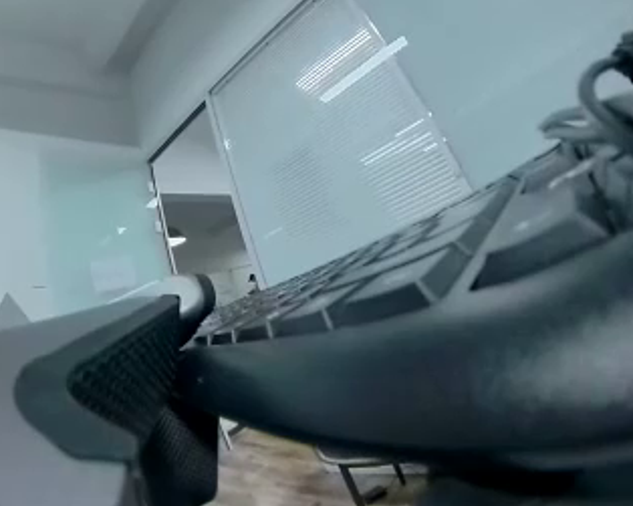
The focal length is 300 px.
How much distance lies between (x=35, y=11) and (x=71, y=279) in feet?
3.685

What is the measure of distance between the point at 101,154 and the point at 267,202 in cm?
70.8

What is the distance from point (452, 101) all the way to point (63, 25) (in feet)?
4.481

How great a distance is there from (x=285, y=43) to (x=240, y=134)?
23.6 cm

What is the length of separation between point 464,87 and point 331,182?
30.5 centimetres

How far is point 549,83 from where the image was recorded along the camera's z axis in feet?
1.168

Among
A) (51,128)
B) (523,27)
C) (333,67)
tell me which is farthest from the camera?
(51,128)

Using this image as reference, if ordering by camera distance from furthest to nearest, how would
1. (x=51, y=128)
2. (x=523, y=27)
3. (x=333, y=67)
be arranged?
(x=51, y=128) → (x=333, y=67) → (x=523, y=27)

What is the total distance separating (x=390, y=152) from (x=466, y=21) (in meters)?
0.261

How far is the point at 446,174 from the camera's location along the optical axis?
1.659 feet

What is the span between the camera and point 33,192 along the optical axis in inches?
39.86

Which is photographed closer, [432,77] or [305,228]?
[432,77]

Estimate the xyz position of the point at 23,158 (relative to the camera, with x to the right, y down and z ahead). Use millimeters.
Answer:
(-1292, -314, 958)

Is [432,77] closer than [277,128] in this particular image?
Yes

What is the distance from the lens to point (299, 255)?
71.4 cm

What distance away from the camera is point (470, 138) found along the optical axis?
0.455 metres

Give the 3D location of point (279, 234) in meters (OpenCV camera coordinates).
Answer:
(-0.086, -0.040, 0.715)

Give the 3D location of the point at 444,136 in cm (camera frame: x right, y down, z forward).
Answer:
(22.1, -18.5, 47.1)

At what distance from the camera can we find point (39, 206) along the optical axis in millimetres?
1038

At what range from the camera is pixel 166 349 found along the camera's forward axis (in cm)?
7.9

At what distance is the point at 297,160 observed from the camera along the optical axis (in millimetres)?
614

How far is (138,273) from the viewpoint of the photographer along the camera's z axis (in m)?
1.041

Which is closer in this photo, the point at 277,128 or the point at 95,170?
the point at 277,128
